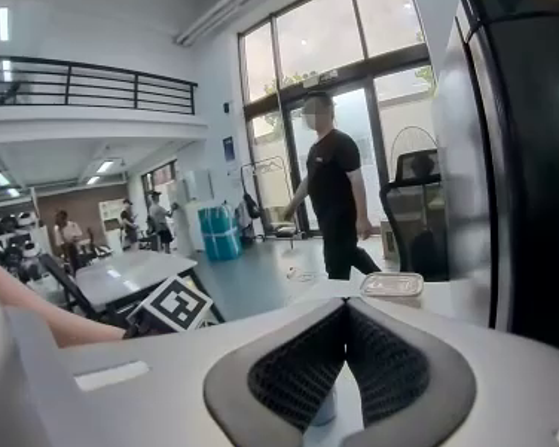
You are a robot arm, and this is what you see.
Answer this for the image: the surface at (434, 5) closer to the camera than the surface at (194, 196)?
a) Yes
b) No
a
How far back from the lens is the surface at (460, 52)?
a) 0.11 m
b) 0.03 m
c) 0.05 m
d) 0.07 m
a
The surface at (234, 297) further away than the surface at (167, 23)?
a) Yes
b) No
b
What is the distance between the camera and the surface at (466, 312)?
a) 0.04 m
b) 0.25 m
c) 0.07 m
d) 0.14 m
b
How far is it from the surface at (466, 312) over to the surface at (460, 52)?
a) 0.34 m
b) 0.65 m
a
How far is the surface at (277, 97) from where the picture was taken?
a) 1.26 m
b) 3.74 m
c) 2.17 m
b
